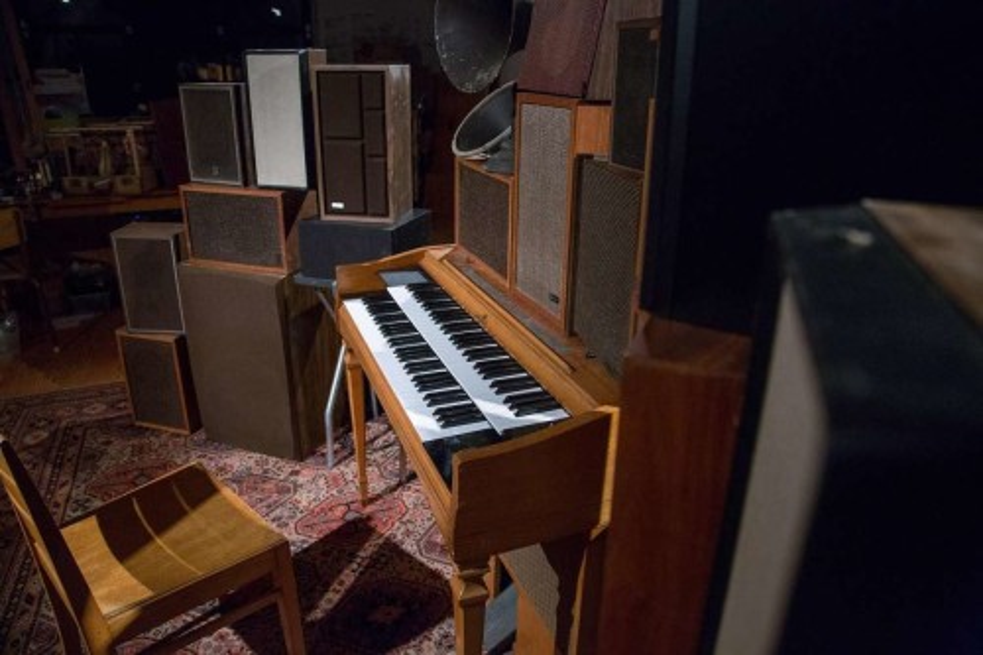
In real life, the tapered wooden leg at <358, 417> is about 0.50 meters long.
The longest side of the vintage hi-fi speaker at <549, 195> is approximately 0.51 meters.
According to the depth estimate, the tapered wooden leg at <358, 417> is 3.01 meters from the camera.
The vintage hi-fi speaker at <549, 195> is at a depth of 2.10 meters.
